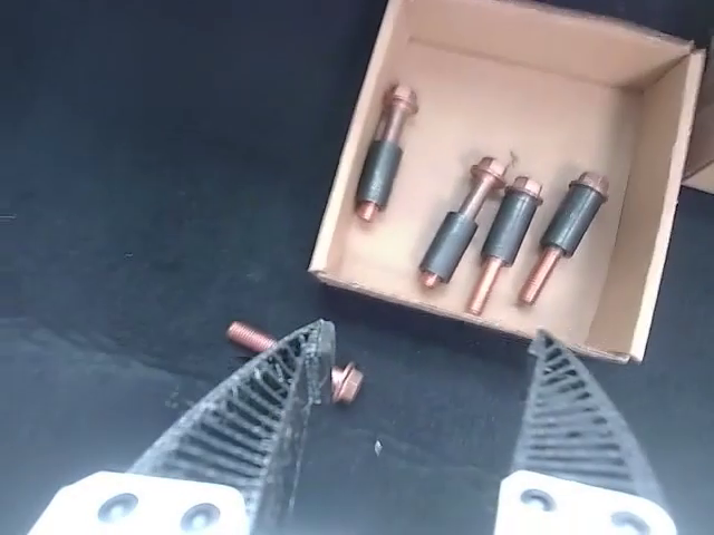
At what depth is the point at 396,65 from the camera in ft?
0.918

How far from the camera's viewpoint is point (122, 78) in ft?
0.973

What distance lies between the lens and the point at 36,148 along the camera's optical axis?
0.293 meters

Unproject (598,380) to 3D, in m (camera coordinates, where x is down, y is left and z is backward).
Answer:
(0.062, -0.127, -0.263)

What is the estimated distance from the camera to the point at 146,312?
27.9cm

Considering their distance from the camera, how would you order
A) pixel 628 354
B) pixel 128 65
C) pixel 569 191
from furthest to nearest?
pixel 128 65, pixel 569 191, pixel 628 354

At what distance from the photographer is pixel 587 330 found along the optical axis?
0.259m

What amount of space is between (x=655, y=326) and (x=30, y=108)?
1.208 feet

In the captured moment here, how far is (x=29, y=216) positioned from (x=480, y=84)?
0.265 meters

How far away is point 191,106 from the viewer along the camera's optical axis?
0.292m

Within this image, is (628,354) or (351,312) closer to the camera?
(628,354)

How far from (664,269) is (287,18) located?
251 millimetres

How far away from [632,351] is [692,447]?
0.272 ft

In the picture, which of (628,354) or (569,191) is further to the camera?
(569,191)

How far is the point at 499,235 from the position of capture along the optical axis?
0.255 meters

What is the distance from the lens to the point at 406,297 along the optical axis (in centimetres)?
26.6

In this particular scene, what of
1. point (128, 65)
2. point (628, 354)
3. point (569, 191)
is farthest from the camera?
point (128, 65)

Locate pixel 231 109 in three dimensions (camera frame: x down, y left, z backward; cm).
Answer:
(-8.7, 7.0, -29.1)

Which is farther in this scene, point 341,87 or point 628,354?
point 341,87

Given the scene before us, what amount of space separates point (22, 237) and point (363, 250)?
0.192 metres

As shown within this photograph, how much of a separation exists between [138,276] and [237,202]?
0.222 feet

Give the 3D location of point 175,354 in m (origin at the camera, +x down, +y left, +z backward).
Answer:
(0.052, 0.097, -0.278)

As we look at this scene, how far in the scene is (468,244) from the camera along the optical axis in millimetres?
262
